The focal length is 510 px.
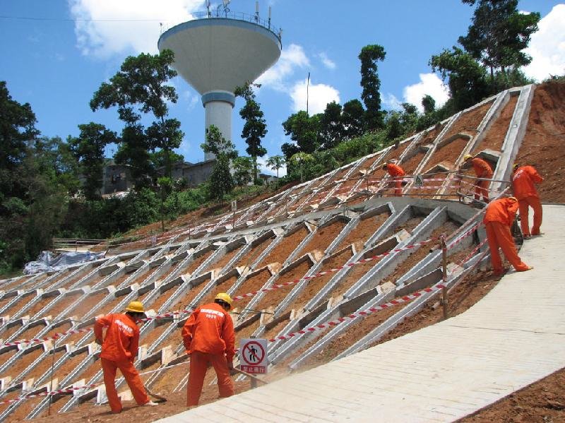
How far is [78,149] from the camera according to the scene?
4456 centimetres

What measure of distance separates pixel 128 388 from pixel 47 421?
3.25m

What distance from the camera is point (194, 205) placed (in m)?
38.4

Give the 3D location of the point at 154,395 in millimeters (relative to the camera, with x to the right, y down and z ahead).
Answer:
(-1971, 2824, 7824)

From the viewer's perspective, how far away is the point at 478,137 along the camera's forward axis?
58.2 feet

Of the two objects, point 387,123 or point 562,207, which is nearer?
point 562,207

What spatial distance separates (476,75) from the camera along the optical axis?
2517 centimetres

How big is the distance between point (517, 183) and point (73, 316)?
47.5 ft

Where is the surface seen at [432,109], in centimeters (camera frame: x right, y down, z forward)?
(1026, -700, 3478)

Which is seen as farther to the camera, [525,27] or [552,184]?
[525,27]

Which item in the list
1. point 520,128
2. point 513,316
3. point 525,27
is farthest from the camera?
point 525,27

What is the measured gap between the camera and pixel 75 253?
26656 mm

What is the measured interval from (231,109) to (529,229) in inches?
1705

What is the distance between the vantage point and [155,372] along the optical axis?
10820 mm

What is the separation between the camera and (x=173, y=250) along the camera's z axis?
811 inches

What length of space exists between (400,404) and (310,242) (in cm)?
932

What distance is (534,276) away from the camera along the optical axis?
8039mm

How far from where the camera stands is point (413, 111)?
33.4 metres

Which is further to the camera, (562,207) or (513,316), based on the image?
(562,207)

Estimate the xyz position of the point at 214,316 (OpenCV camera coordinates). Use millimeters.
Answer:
(-931, 1428, 6949)

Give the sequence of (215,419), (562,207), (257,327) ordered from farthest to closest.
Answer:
1. (562,207)
2. (257,327)
3. (215,419)

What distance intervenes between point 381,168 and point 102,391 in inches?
570

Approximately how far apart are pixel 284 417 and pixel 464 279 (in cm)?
540
